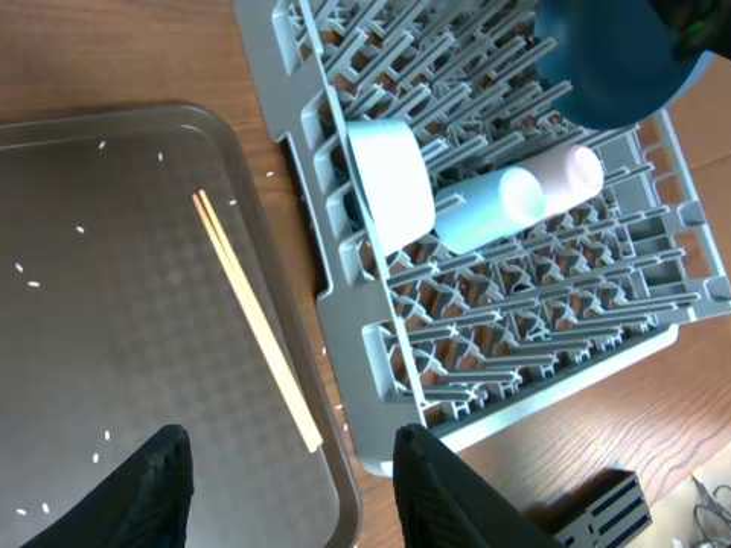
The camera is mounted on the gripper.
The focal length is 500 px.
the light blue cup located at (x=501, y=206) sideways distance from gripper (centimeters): 18.3 to the right
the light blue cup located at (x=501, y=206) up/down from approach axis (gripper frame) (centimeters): 6.6 down
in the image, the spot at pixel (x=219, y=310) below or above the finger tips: above
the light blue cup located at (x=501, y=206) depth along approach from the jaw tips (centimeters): 34.9
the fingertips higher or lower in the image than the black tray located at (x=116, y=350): lower
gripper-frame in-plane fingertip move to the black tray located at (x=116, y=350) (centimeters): 13.4 to the left, 14.3 down
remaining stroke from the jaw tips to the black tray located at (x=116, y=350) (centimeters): 23.7
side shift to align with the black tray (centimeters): 13.4 to the left
